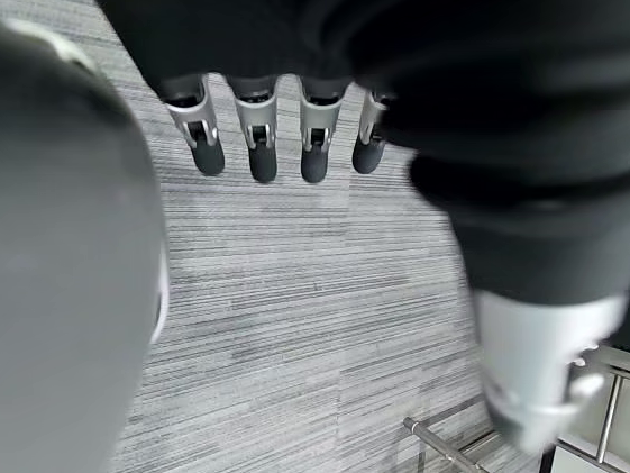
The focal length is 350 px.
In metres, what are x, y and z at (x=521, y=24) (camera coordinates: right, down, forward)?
(0.023, -0.024, 0.041)

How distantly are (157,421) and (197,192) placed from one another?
1.361ft

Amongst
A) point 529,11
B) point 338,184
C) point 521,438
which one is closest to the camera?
point 529,11

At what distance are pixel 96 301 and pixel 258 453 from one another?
2.632 feet

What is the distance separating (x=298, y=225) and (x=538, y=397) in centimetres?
65.2

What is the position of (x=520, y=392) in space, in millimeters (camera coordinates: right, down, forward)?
(38, 29, 65)

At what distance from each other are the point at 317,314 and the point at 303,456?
349mm

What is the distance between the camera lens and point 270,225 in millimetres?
676

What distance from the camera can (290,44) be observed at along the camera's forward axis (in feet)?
0.218

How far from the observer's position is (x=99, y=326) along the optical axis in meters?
0.077

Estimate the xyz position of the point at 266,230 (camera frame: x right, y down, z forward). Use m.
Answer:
(-0.093, -0.010, 0.675)

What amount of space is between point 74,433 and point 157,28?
0.289ft

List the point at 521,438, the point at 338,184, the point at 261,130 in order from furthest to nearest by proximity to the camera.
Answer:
the point at 338,184
the point at 261,130
the point at 521,438

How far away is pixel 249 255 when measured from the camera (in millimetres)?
664

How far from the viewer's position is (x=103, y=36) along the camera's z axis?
51.5 cm

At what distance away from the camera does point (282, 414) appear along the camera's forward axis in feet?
2.466

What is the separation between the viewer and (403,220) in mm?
855

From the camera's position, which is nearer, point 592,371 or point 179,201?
point 592,371

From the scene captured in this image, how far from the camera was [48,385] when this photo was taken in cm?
6.9

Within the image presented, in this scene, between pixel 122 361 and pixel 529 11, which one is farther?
pixel 122 361

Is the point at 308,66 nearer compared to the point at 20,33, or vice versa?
the point at 308,66

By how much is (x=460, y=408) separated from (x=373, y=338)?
505 millimetres

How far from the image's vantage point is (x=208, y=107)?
0.135m
